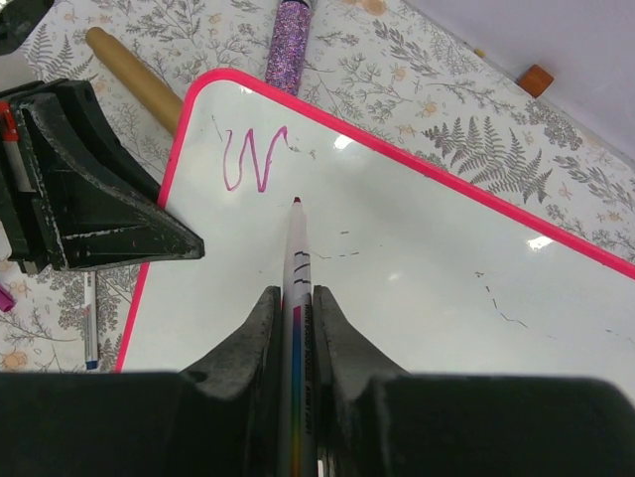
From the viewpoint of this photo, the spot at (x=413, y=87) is 0.52 meters away.
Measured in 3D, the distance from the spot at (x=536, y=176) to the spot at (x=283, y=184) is 0.38 meters.
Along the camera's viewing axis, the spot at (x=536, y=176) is 0.51 meters out.
